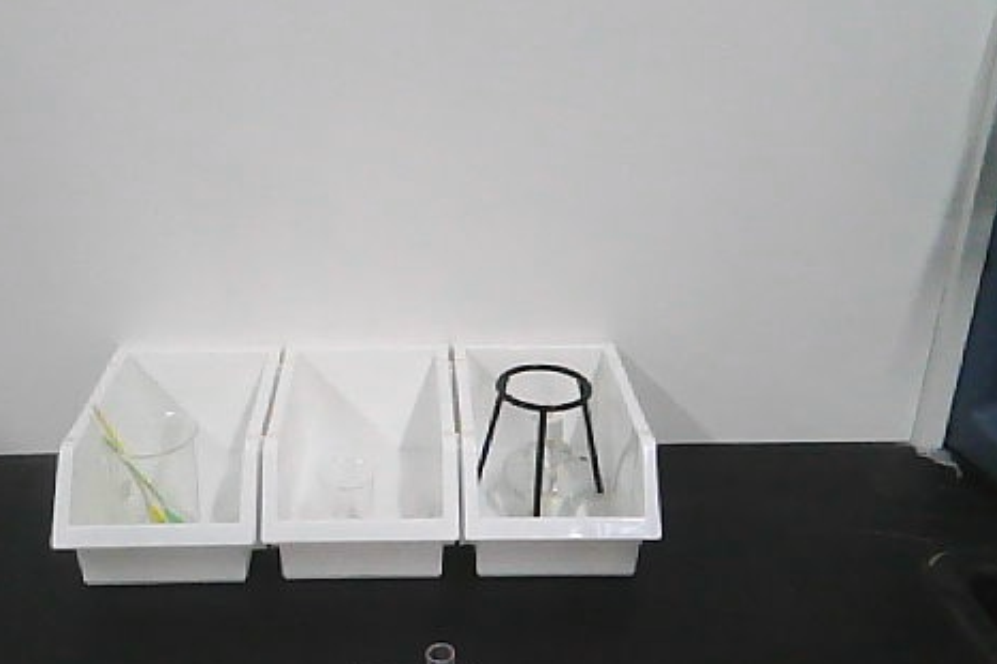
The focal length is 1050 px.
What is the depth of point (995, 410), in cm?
100.4
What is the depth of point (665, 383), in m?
1.021
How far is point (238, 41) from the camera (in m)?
0.886
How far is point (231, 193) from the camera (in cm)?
93.4
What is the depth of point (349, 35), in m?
0.881
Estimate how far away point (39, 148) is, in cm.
92.0
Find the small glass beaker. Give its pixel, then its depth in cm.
(344, 483), 95.7 cm
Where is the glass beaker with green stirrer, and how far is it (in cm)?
(161, 451), 100.4 cm
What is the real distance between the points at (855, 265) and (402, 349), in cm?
43.3
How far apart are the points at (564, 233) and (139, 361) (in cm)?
41.3
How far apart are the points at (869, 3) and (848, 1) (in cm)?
1.8
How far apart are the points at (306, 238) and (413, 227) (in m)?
0.098
